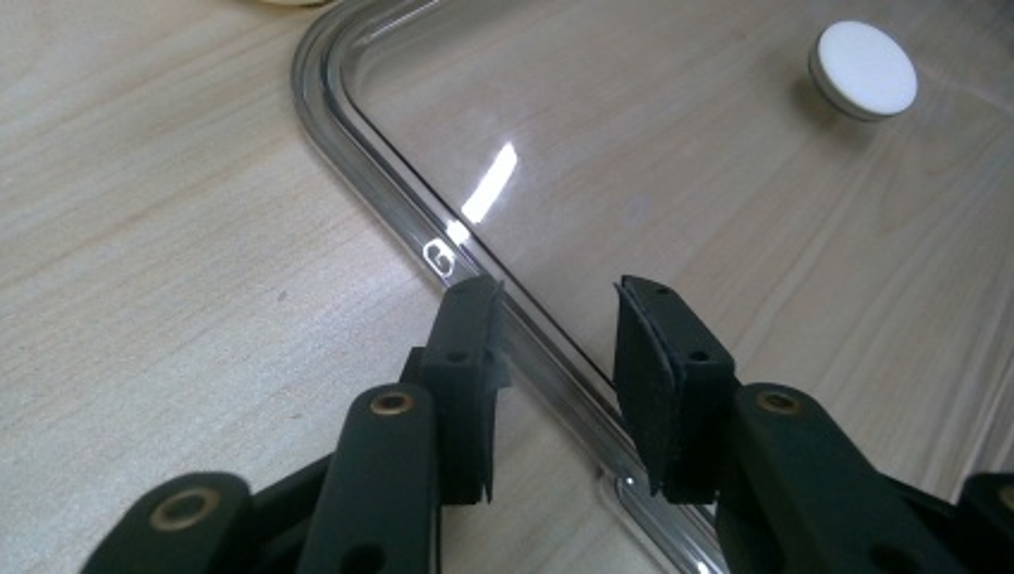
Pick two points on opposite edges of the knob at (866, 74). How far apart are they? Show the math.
Actual size ≈ 3.6 cm
Edges: (815, 40), (909, 102)
Apparent size = √((909 − 815)² + (102 − 40)²) = 113 px
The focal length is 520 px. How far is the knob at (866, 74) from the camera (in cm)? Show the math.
Depth = focal length × actual size / apparent size = 520 × 3.6 / 113 = 16.6 cm
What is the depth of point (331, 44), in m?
0.134
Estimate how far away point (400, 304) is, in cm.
11.4
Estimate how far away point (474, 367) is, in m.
0.070
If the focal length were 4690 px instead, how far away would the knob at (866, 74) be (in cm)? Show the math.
Depth = focal length × actual size / apparent size = 4690 × 3.6 / 113 = 149.4 cm
